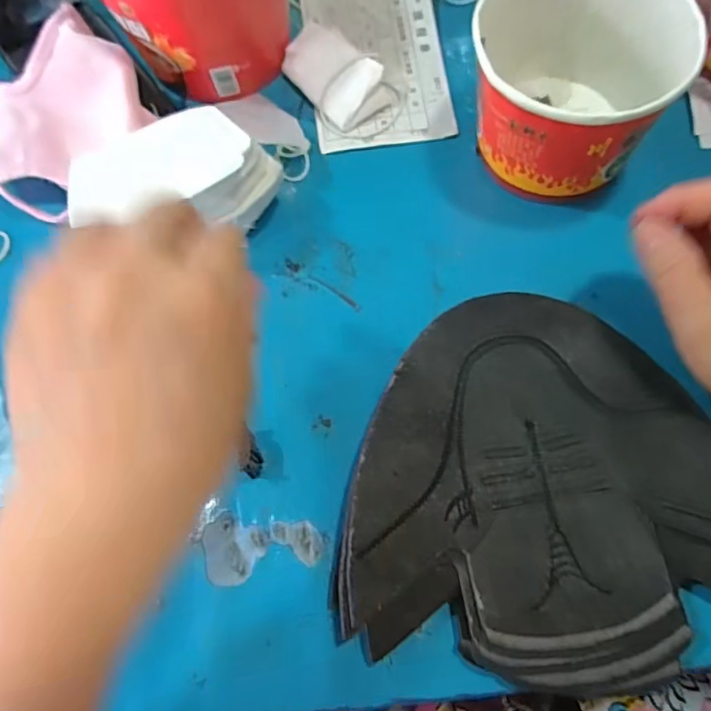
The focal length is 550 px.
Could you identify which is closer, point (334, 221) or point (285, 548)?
point (285, 548)

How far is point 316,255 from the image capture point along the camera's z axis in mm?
358

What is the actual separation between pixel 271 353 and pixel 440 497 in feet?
0.43

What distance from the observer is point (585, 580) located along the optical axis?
248 millimetres

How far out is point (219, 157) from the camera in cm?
30.8

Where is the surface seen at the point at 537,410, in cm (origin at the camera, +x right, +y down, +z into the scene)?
(9.5, 2.9, 28.1)

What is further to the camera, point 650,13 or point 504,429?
point 650,13

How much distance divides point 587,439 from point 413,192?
19.5cm

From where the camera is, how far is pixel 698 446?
262 mm

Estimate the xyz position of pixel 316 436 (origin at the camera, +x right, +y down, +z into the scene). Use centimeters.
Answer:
(-2.1, 4.7, 31.4)

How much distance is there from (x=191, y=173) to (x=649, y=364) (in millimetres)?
266

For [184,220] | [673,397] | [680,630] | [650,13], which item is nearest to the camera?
[184,220]

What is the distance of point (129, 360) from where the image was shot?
16.7 cm

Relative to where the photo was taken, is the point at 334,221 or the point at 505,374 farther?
the point at 334,221

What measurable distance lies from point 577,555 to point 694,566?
0.07 meters

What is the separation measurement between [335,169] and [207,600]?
0.28 m

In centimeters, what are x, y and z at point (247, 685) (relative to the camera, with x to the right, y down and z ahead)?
(-5.3, 16.5, 26.8)

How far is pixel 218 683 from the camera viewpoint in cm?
27.0

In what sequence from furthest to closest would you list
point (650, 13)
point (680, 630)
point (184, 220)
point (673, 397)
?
1. point (650, 13)
2. point (673, 397)
3. point (680, 630)
4. point (184, 220)

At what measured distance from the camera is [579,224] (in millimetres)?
351

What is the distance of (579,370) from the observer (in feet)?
0.95

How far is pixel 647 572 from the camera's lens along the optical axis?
244mm

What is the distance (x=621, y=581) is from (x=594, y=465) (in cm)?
5.5
